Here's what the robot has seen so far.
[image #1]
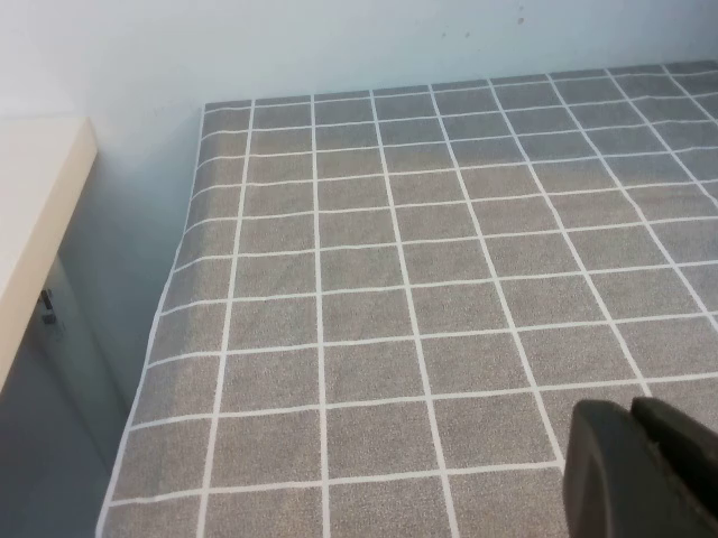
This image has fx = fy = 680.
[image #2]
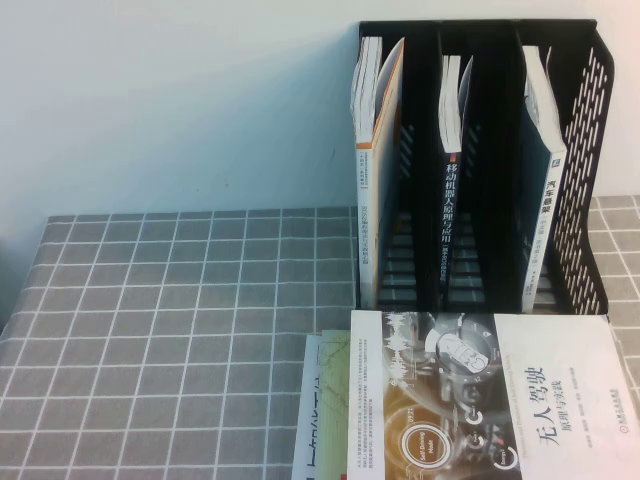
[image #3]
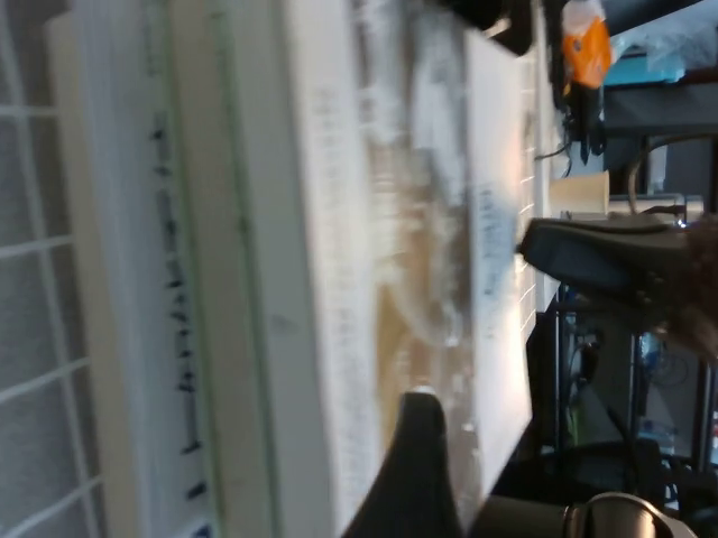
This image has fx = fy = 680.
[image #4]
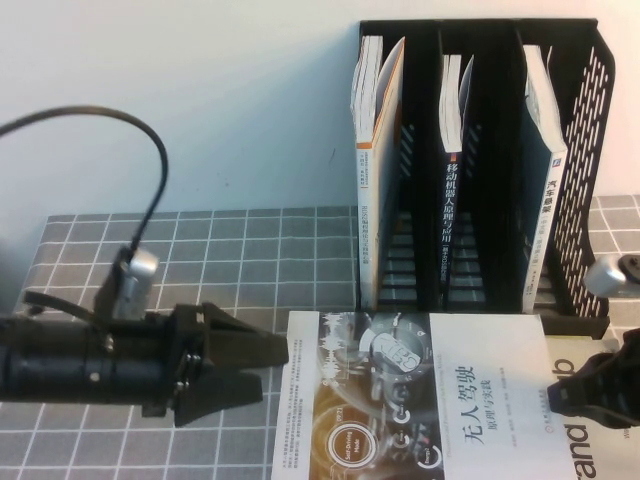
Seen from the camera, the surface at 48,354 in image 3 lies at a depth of 0.183 m.
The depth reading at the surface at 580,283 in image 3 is 0.351 m.
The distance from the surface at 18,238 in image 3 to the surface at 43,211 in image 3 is 0.011 m.
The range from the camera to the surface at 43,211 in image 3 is 0.181 m.
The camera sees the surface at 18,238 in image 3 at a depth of 0.174 m.
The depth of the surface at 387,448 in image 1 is 0.312 m.
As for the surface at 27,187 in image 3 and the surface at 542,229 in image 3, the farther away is the surface at 542,229 in image 3.
